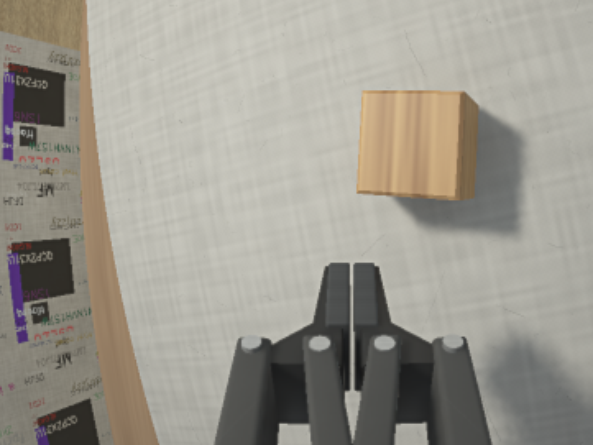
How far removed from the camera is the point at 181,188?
0.27m

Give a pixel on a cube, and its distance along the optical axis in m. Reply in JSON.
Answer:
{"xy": [418, 143], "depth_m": 0.175}

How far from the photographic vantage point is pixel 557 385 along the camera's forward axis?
0.626 feet

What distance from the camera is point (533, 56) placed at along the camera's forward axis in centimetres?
18.7

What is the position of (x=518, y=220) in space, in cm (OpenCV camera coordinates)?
(8.5, 0.0, 19.5)

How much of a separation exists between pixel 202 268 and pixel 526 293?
0.497 ft

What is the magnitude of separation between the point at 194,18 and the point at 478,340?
20.4cm

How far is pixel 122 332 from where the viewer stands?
0.29 meters

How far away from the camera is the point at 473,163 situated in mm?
194

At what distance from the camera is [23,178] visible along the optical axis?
0.59m

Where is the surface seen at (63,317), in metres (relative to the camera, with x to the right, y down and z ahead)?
(-0.293, 0.122, 0.630)

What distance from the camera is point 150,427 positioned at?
292 mm

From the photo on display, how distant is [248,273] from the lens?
252mm
